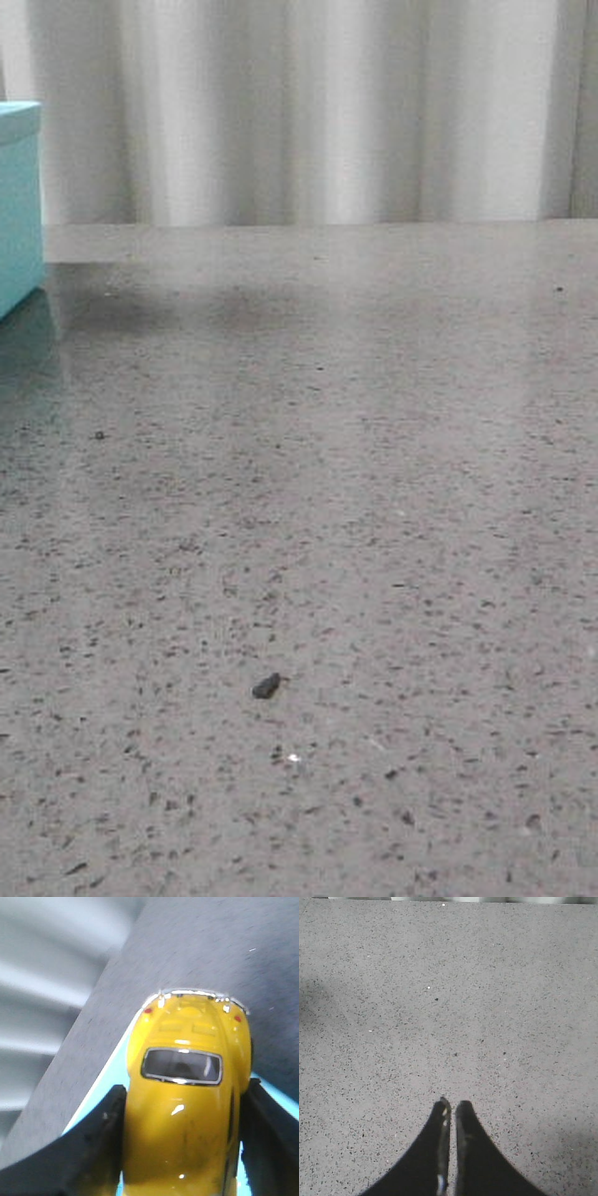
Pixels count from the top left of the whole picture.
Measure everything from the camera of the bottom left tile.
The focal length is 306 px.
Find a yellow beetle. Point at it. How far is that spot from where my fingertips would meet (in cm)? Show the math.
Where the fingertips would meet: pixel (183, 1121), depth ~ 11.6 cm
Yellow beetle: pixel (183, 1103), depth ~ 9.1 cm
Forward = object depth - fingertip depth = 9.1 - 11.6 = -2.5 cm
Right of the fingertips ~ 0.0 cm
Down from the fingertips ~ -1.2 cm
Distance = sqrt(forward**2 + right**2 + down**2) = sqrt((-2.5)**2 + 0.0**2 + (-1.2)**2) = 2.8 cm
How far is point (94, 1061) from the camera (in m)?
0.445
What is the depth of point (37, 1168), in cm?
5.5
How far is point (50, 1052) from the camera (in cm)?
49.6
